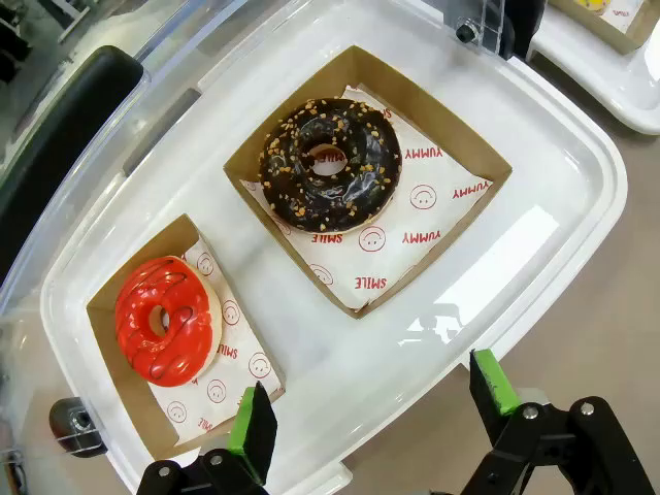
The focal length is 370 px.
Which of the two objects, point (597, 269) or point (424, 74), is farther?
point (424, 74)

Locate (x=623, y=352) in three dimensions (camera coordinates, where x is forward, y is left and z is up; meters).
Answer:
(0.200, -0.209, -0.071)

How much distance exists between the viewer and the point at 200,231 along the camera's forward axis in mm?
271

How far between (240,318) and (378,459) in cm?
14.0

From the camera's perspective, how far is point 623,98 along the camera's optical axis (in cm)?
19.8

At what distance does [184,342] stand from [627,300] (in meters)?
0.314

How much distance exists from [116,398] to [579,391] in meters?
0.366

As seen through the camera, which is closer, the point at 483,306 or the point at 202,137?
the point at 483,306

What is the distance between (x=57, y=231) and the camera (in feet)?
0.973

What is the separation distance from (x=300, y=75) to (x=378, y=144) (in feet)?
0.360

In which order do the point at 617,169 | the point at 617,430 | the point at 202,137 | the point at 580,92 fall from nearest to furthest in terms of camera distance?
the point at 617,430, the point at 617,169, the point at 580,92, the point at 202,137

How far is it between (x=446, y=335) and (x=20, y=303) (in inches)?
17.46

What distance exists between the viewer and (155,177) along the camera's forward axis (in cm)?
29.7

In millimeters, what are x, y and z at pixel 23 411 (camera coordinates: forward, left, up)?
(312, 372, -194)

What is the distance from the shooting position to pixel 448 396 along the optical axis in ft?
0.745

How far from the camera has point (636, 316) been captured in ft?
0.658

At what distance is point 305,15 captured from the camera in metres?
0.285

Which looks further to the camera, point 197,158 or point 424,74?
point 197,158

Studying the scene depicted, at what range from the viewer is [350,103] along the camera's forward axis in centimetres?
23.0

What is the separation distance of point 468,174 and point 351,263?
0.100 metres

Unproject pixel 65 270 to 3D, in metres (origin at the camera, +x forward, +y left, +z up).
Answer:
(0.304, 0.260, -0.018)

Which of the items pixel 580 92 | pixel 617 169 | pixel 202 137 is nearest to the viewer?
pixel 617 169

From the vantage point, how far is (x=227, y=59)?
290 mm
